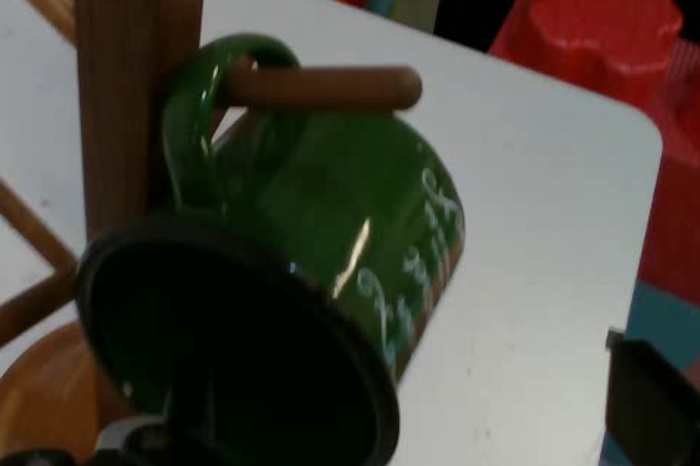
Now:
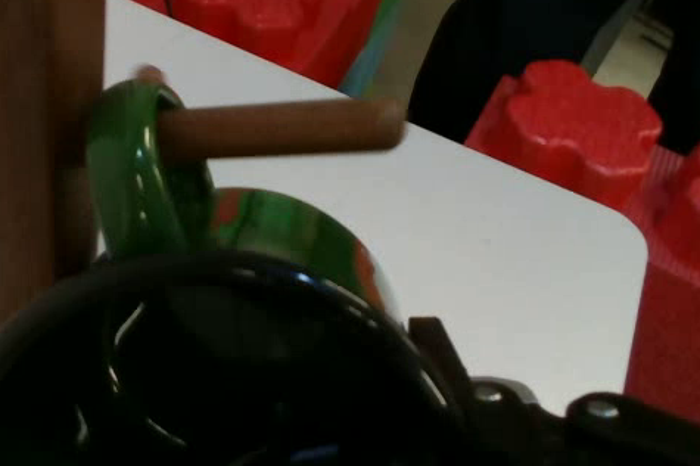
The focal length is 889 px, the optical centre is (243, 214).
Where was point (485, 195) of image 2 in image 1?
[506, 101]
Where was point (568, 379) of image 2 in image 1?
[586, 269]
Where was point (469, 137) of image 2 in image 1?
[493, 45]
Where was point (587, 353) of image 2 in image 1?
[604, 243]
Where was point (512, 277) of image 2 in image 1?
[532, 178]
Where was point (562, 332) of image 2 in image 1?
[580, 226]
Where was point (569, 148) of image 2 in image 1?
[590, 48]
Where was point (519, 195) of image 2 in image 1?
[539, 99]
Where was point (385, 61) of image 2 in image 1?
out of view
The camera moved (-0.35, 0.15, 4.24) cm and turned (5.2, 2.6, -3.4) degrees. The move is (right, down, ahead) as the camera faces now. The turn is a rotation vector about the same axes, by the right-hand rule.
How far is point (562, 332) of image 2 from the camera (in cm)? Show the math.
Match in image 1: (580, 226)
Lens distortion: small
With the camera's turn undone = (580, 226) rotated by (-5.2, -2.6, 3.4) degrees = (533, 325)
Disparity in x = 533 - 562 = -29 px
Pixels from centre = 533 - 243 = 290 px
Depth = (focal length · move right - pixels from centre · move ahead) / disparity = (889 · (-0.35) - 290 · 4.24) / (-29) = (-311.15 - 1229.6) / (-29) = -1540.75 / (-29) = 53.1 cm
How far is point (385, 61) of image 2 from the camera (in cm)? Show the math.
Match in image 1: out of view, so can't triangulate
Depth by eye ≈ 127.6 cm
